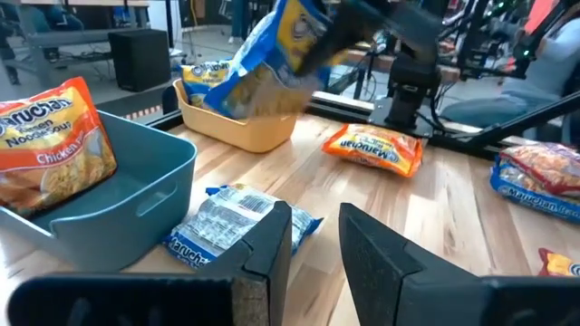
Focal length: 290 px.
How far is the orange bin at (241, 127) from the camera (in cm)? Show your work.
Physical size ≈ 19.4 cm
Edges: (179, 105), (289, 136)
Size in the image = √((289 − 179)² + (136 − 105)²) = 114 px
Depth = focal length × physical size ÷ size in the image = 290 × 19.4 ÷ 114 = 49.4 cm
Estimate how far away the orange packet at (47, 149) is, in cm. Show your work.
Physical size ≈ 11.3 cm
Edges: (30, 98), (64, 200)
Size in the image = √((64 − 30)² + (200 − 98)²) = 108 px
Depth = focal length × physical size ÷ size in the image = 290 × 11.3 ÷ 108 = 30.3 cm
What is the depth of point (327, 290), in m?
0.267
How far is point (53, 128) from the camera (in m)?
0.314
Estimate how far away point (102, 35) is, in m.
3.352
